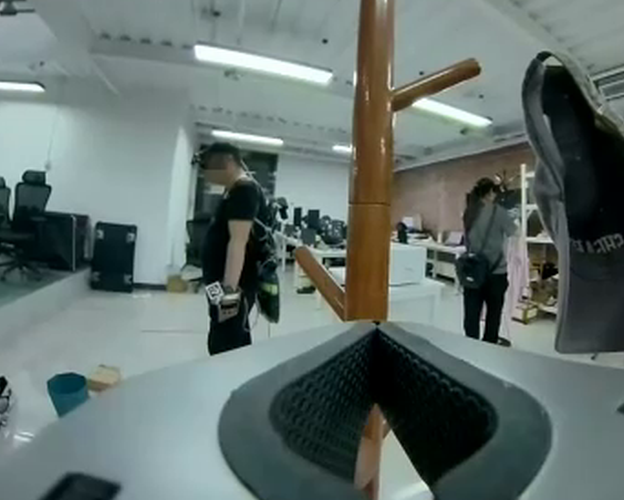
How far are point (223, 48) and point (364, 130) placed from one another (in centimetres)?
225.8

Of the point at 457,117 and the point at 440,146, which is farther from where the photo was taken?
the point at 440,146

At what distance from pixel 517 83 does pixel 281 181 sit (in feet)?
12.61

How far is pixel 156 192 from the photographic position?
3.64 meters

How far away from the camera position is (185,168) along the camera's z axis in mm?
4124

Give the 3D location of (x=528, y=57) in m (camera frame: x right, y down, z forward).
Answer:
(2.012, -1.773, 1.676)

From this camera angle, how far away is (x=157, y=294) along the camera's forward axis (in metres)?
3.67

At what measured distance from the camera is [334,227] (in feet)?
11.80

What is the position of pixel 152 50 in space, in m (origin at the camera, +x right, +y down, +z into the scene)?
(-1.759, -1.919, 2.271)

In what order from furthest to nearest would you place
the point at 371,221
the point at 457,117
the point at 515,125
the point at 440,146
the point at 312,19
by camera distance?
1. the point at 440,146
2. the point at 515,125
3. the point at 457,117
4. the point at 312,19
5. the point at 371,221

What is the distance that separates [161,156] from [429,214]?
4350 millimetres

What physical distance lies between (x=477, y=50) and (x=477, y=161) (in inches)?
97.47

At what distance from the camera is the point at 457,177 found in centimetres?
416.3

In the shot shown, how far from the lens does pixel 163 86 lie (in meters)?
3.24

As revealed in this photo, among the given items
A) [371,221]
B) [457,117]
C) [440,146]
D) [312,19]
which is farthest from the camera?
[440,146]

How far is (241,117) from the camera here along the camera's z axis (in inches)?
166.29

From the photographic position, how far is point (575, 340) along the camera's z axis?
179 millimetres

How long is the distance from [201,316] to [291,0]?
3.20 meters

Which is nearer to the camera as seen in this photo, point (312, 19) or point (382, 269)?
point (382, 269)

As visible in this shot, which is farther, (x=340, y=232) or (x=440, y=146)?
(x=440, y=146)

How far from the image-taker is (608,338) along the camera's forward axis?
166 mm

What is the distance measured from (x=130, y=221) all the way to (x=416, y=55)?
4.11 m

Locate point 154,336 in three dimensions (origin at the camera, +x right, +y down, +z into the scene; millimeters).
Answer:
(-1477, 841, 2546)
